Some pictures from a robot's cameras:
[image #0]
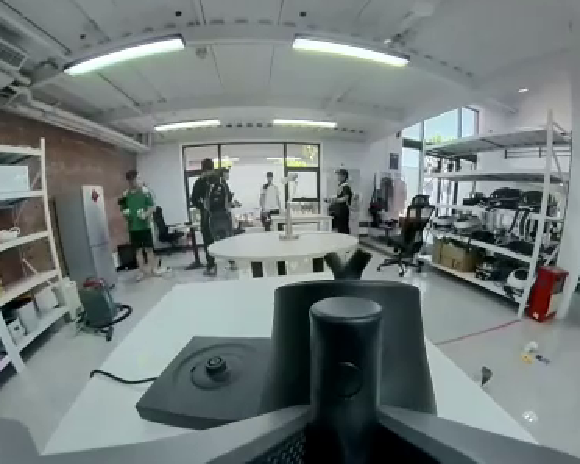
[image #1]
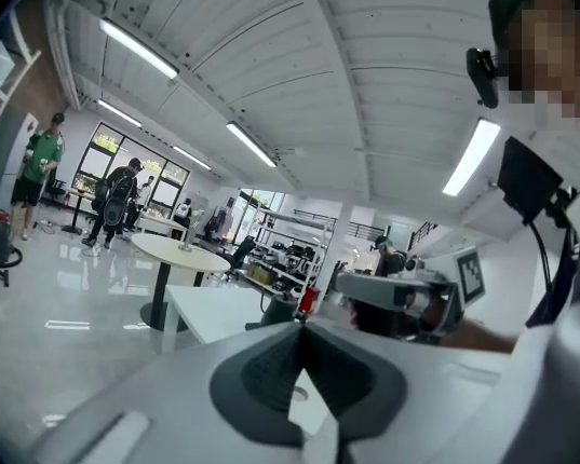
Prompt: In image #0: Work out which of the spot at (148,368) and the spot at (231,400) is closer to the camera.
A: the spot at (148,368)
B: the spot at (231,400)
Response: B: the spot at (231,400)

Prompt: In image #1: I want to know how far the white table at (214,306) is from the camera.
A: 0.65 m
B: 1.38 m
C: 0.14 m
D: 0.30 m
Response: A: 0.65 m

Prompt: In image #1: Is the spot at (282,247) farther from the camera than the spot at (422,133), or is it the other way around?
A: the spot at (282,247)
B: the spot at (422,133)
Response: A: the spot at (282,247)

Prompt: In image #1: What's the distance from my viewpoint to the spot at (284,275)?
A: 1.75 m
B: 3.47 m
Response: B: 3.47 m

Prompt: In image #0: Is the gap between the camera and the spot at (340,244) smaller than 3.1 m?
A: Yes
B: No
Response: A: Yes

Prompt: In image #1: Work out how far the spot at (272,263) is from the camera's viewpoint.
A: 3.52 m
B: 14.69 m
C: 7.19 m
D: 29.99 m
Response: A: 3.52 m

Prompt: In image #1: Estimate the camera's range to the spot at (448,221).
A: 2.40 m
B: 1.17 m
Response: A: 2.40 m

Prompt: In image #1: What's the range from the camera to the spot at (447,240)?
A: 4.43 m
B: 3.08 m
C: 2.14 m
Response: B: 3.08 m

